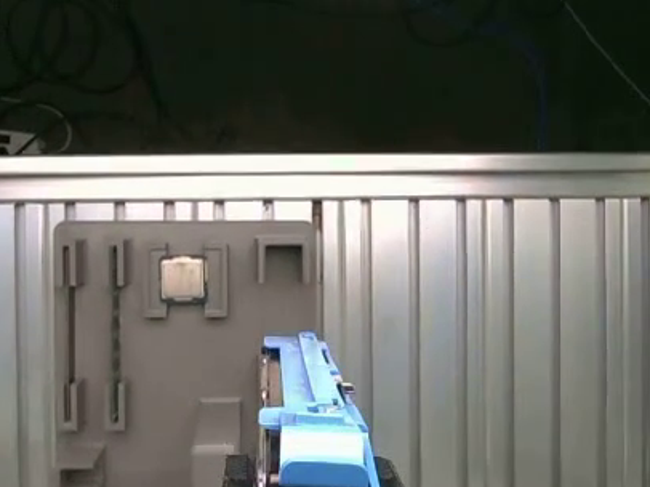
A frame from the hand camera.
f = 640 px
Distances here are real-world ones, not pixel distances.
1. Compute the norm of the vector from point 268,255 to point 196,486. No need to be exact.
~8 in
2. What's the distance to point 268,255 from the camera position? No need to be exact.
~20 in
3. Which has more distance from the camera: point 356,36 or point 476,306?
Point 356,36
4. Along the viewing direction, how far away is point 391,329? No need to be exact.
~21 in
